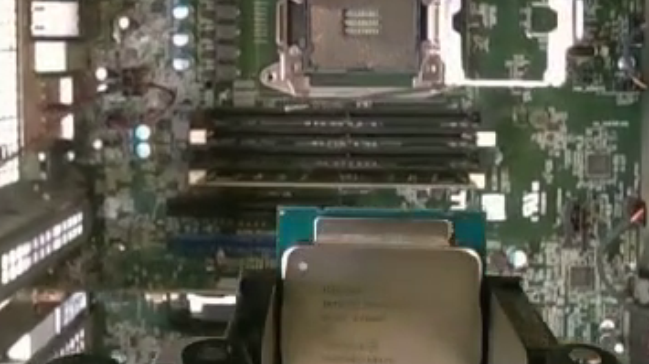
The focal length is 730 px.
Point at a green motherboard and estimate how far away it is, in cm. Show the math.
Position in the image: (366, 26)
Edges: (83, 107), (643, 92)
Size in pixels = √((643 − 83)² + (107 − 92)²) = 560 px
Real size ≈ 28.8 cm
Distance = focal length × real size / size in pixels = 730 × 28.8 / 560 = 37.5 cm
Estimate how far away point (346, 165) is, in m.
0.374
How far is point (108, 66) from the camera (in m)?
0.376
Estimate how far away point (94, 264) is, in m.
0.363
